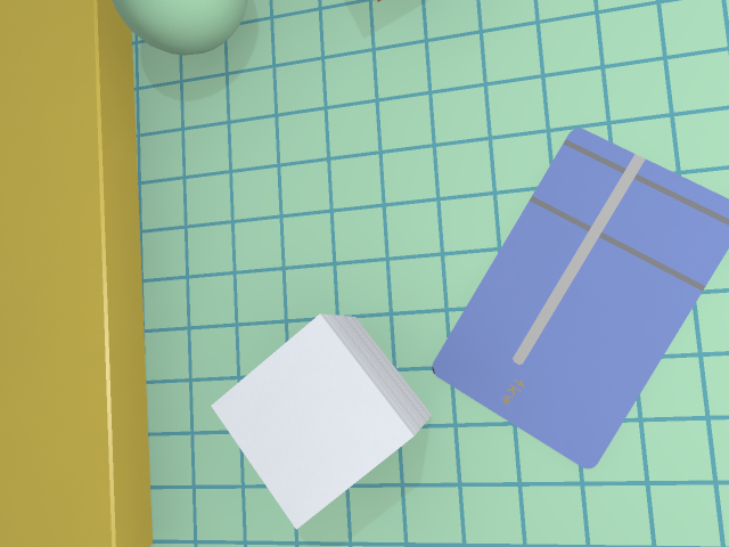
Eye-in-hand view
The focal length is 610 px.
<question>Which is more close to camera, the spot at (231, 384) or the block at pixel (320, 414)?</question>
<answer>block at pixel (320, 414)</answer>
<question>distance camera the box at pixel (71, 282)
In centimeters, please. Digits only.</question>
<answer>19.3</answer>
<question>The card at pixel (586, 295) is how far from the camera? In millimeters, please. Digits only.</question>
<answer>177</answer>
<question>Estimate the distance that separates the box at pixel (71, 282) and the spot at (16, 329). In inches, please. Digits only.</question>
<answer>1.0</answer>
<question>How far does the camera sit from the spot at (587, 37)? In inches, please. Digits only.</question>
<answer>7.3</answer>
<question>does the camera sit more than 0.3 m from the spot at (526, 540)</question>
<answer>nope</answer>
